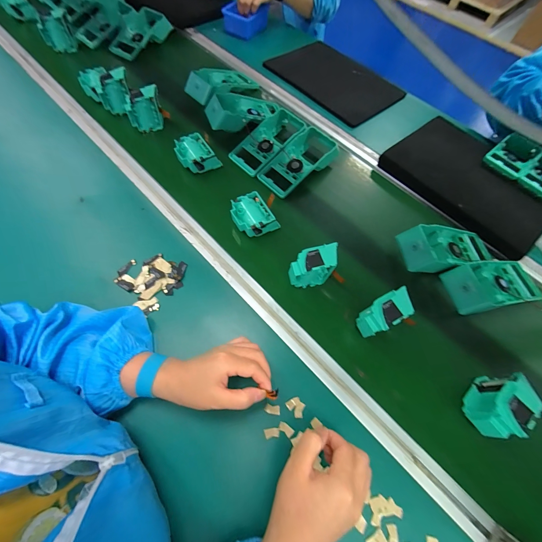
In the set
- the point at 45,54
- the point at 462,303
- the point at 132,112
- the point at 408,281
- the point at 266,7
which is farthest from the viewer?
the point at 266,7

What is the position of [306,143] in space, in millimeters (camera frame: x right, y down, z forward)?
(81, -293, 602)

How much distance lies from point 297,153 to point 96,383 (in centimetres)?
56.0

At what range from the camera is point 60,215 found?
0.723 meters

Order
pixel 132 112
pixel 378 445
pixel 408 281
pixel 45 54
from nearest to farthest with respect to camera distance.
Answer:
pixel 378 445, pixel 408 281, pixel 132 112, pixel 45 54

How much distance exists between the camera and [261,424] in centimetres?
35.7

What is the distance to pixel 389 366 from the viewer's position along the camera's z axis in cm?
41.3

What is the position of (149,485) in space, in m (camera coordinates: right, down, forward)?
(-0.130, 0.230, 0.272)

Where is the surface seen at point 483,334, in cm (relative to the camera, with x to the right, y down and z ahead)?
(36.6, 11.1, 45.4)

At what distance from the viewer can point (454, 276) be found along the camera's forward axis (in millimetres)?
453

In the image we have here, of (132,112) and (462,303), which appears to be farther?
(132,112)

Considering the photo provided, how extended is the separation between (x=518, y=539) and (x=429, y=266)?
362mm

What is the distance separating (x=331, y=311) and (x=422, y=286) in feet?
0.623

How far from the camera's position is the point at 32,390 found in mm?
246

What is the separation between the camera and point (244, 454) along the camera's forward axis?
13.57 inches

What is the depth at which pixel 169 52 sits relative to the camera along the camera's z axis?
76.5 cm

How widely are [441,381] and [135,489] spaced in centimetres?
43.6

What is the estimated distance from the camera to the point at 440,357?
43.1 centimetres

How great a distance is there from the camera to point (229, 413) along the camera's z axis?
1.189 feet

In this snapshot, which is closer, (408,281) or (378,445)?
(378,445)

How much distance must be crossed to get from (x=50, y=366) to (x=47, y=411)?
0.075 meters

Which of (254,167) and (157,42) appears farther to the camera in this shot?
(157,42)

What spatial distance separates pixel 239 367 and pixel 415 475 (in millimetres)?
281
